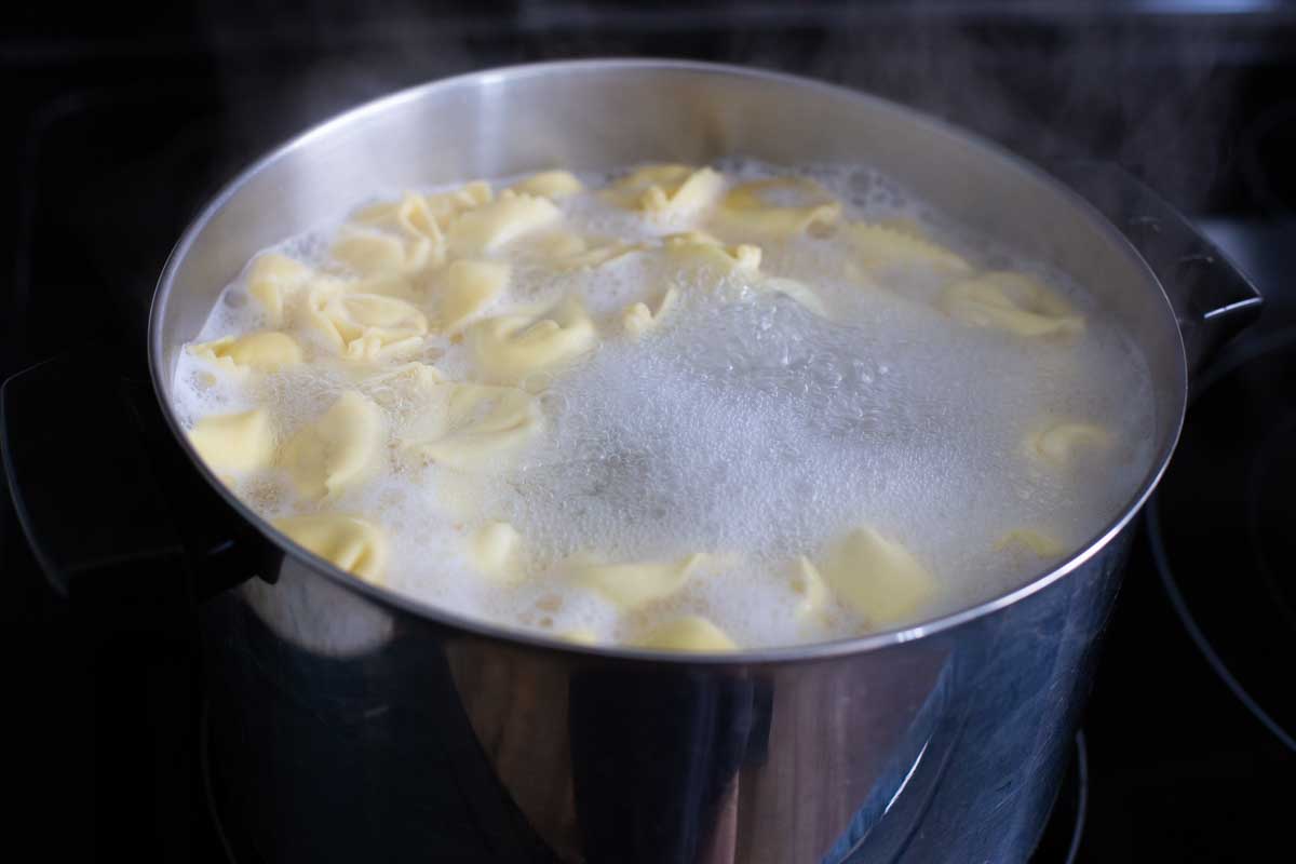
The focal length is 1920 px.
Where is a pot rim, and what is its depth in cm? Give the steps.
Position in the image: (622, 649)
Opposite edges: (156, 307), (1166, 455)
Span in the image = √((1166 − 156)² + (455 − 307)²) = 1021 px
Physical span ≈ 21.6 cm
Distance from the camera = focal length × physical span ÷ span in the image = 1920 × 21.6 ÷ 1021 = 40.6 cm
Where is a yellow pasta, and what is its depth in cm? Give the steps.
Position in the image: (634, 578)
Opposite edges: (575, 580), (692, 574)
Span in the image = √((692 − 575)² + (580 − 574)²) = 117 px
Physical span ≈ 2.9 cm
Distance from the camera = focal length × physical span ÷ span in the image = 1920 × 2.9 ÷ 117 = 47.6 cm
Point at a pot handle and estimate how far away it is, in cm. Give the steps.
Position in the image: (1171, 255)
Opposite edges: (1077, 160), (1238, 331)
Span in the image = √((1238 − 1077)² + (331 − 160)²) = 235 px
Physical span ≈ 6.4 cm
Distance from the camera = focal length × physical span ÷ span in the image = 1920 × 6.4 ÷ 235 = 52.3 cm
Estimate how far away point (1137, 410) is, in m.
0.530
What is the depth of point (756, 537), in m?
0.481
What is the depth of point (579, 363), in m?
0.530
